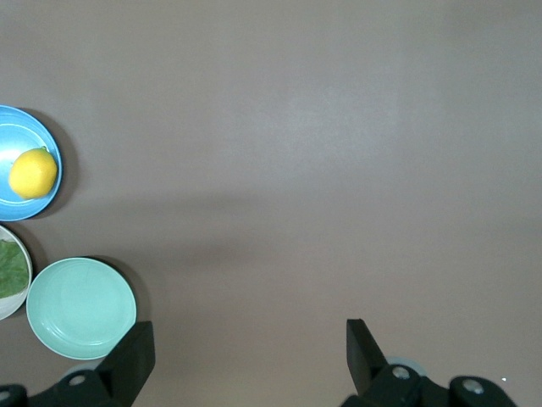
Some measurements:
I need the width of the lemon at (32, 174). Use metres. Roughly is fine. 0.08
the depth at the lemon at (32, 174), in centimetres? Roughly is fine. 52
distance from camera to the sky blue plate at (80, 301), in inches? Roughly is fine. 24
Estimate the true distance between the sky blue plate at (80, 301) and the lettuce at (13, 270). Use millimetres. 123
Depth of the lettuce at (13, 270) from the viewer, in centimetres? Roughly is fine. 58
